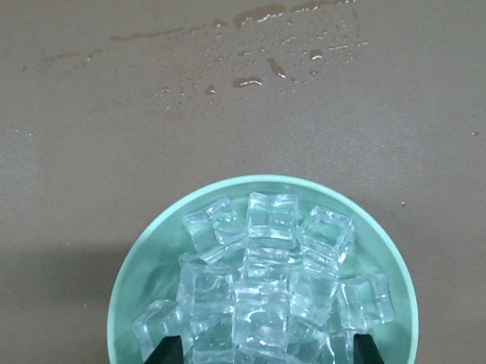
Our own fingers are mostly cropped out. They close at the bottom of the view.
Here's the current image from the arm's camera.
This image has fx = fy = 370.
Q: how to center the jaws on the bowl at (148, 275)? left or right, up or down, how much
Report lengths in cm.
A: The offset is 5.3 cm left and 3.3 cm up.
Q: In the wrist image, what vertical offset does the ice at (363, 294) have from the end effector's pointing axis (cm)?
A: Moving 2.1 cm up aligns it.
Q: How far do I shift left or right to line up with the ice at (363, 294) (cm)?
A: 4.5 cm right to line up with the ice at (363, 294).
